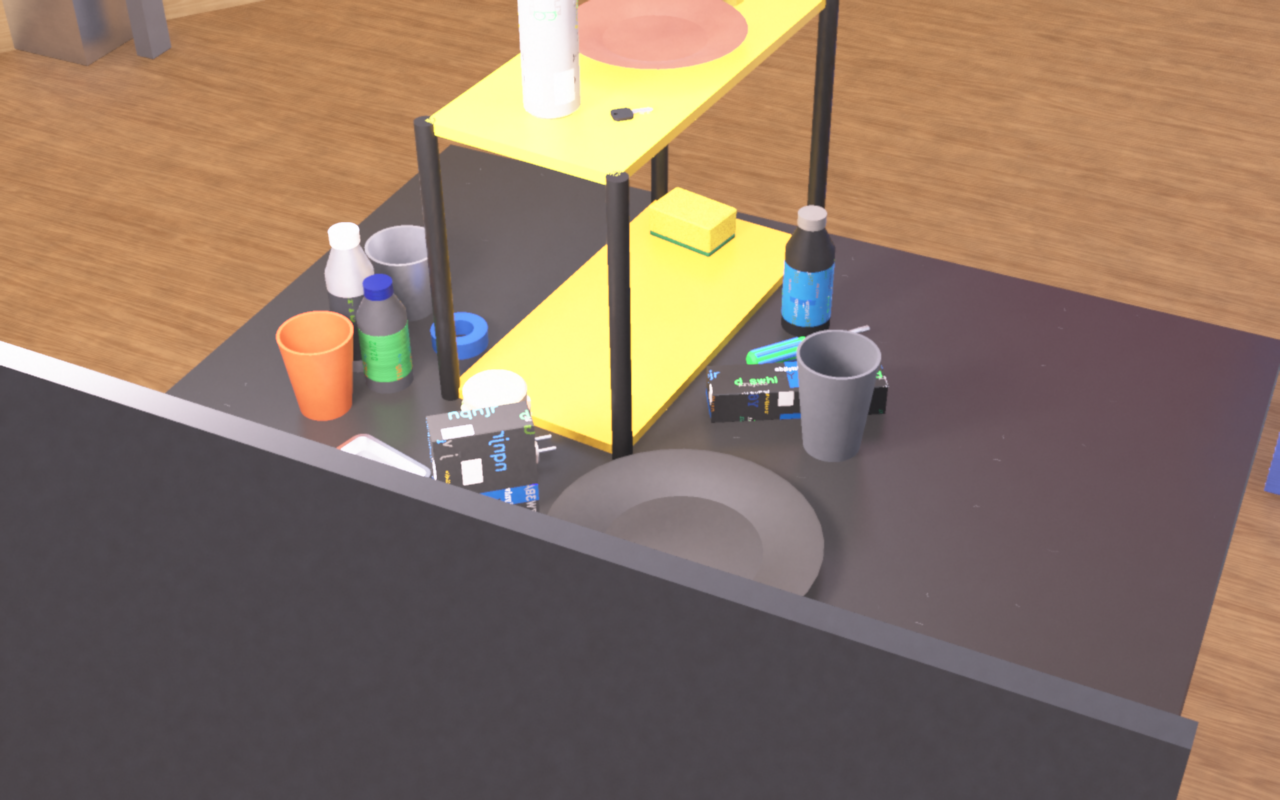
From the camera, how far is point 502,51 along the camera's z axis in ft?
13.432

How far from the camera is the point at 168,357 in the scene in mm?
3091

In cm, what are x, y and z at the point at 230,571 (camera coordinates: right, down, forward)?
(-27.5, 11.5, 111.6)

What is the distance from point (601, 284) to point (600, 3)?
1.057ft

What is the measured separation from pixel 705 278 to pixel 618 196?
437 mm

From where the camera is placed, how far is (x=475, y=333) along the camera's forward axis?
5.839ft

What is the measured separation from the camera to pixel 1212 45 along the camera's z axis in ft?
13.412

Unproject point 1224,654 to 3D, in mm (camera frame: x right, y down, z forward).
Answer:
(870, 379, 2474)

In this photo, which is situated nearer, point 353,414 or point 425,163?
point 425,163

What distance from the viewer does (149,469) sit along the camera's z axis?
109.0 cm

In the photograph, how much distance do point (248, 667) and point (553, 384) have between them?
612 millimetres

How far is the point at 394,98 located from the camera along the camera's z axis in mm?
3902

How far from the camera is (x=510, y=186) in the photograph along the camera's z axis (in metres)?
2.061

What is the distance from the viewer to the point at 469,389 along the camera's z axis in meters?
1.512

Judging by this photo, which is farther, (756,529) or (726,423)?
(726,423)

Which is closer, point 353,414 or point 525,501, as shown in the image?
point 525,501

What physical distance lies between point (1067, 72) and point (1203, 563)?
268.3 cm
